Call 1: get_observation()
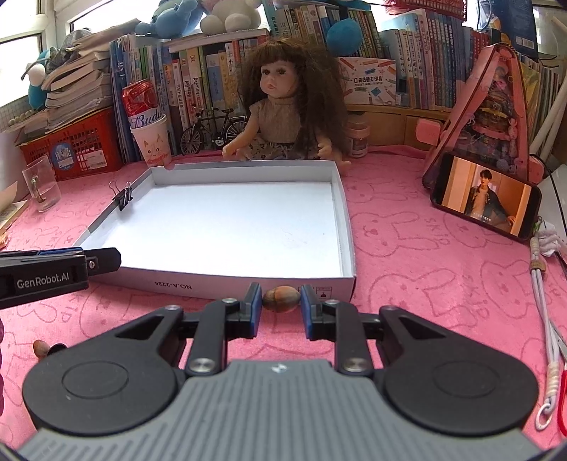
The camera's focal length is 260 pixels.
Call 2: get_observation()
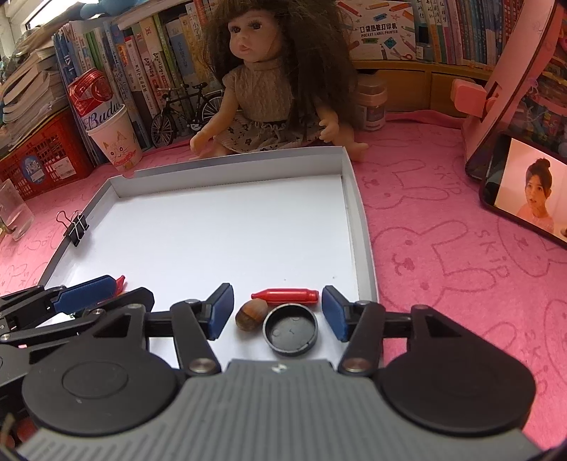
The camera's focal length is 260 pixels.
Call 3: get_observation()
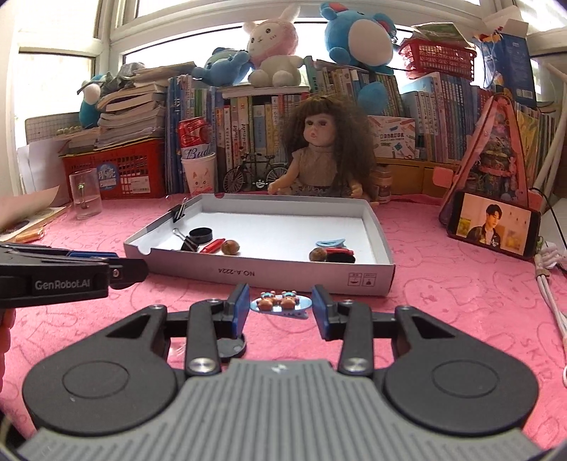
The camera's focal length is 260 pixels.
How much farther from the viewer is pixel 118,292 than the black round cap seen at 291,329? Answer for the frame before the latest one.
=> 3 cm
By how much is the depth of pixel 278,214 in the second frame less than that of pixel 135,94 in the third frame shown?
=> 28 cm
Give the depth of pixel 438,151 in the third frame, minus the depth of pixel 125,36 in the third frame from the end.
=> 17 cm
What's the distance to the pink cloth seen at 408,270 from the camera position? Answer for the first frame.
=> 24 cm
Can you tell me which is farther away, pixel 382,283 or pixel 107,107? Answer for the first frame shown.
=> pixel 107,107
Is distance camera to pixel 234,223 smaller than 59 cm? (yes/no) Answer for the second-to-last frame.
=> yes
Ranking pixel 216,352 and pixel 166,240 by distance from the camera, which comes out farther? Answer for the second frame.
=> pixel 166,240
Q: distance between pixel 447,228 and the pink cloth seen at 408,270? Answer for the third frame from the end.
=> 11 cm
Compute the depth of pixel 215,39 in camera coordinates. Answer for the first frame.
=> 42 cm
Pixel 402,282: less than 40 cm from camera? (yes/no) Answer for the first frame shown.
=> yes
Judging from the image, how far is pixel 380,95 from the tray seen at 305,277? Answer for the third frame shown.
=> 48 cm
